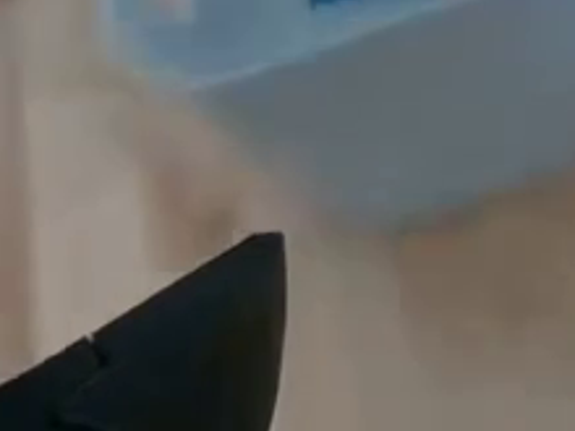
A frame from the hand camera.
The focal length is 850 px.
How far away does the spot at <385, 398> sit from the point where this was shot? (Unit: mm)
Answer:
184
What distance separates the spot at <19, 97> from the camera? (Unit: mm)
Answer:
264
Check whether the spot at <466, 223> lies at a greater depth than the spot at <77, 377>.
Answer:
yes
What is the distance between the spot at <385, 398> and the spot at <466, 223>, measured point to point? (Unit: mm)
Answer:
43
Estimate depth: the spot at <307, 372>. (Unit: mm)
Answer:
193
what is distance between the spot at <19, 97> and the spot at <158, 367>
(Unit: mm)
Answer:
210
